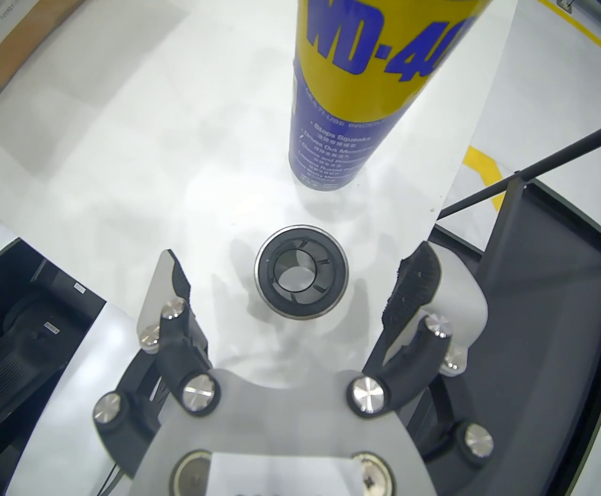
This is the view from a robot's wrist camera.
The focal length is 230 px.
From the viewpoint of this photo, the blue-and-yellow spray can seen at 361,94 is nine centimetres away.
From where the picture was taken, the surface at 115,421 is about six centimetres away.
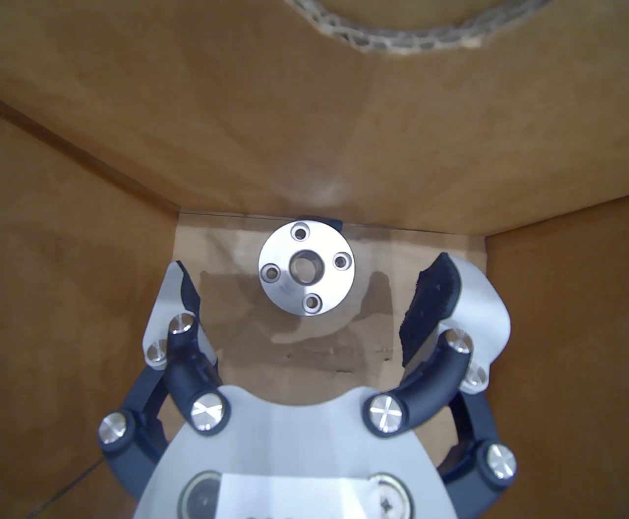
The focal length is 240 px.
From the viewpoint of this photo, the surface at 269,331 is sixteen centimetres away.
From where the picture was taken, the round metal flange seen at 305,269 is about sixteen centimetres away.
